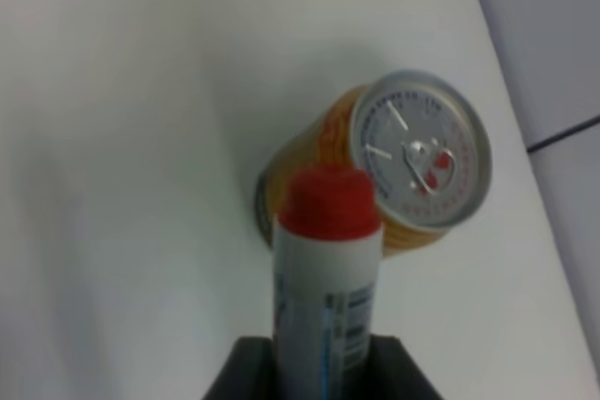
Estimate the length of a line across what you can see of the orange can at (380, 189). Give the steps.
True size ≈ 5.8 cm
Endpoints: (326, 113), (419, 245)
Size in pixels = √((419 − 326)² + (245 − 113)²) = 161 px
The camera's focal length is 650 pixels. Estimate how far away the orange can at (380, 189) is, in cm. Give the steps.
Depth = focal length × true size ÷ size in pixels = 650 × 5.8 ÷ 161 = 23.4 cm
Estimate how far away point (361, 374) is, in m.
0.104
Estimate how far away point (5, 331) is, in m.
0.234
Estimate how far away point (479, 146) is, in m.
0.244
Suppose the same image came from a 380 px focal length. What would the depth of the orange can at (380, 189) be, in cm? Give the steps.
Depth = focal length × true size ÷ size in pixels = 380 × 5.8 ÷ 161 = 13.7 cm
